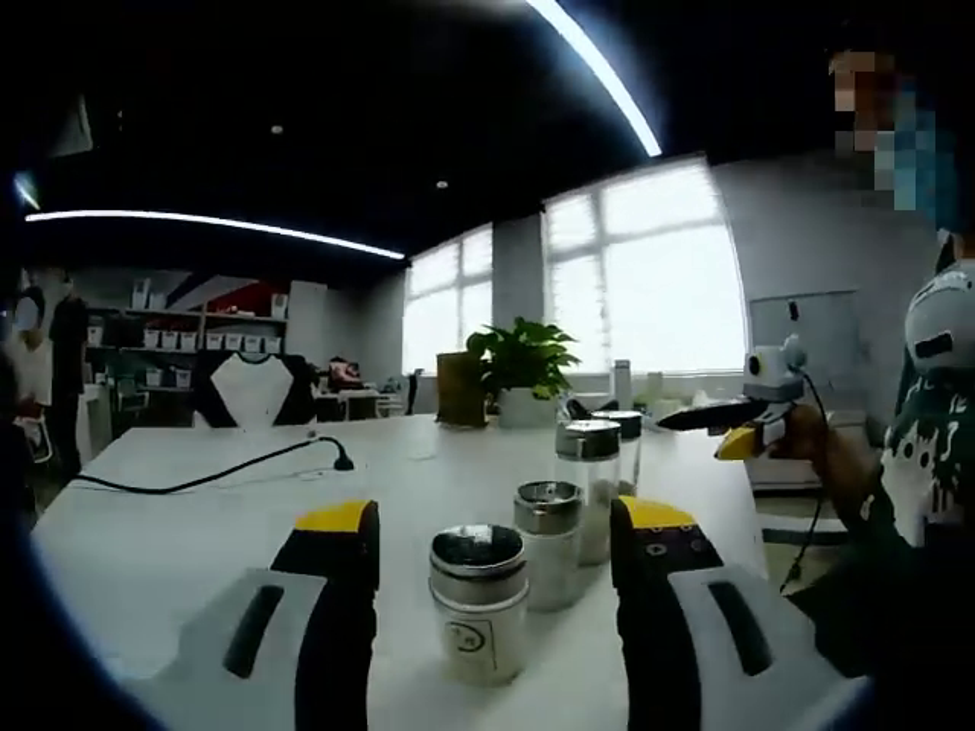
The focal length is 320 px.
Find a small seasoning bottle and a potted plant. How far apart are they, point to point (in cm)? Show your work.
Small seasoning bottle: pixel (631, 419), depth ≈ 29.2 cm
Potted plant: pixel (523, 358), depth ≈ 102.8 cm
Gap in the image plane ≈ 8.3 cm
Depth gap = 102.8 - 29.2 = 73.6 cm
Total distance = √(gap in the image plane² + depth gap²) = √(8.3² + 73.6²) = 74.1 cm
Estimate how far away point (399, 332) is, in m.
4.383
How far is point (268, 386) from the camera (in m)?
0.906
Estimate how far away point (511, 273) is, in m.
3.156
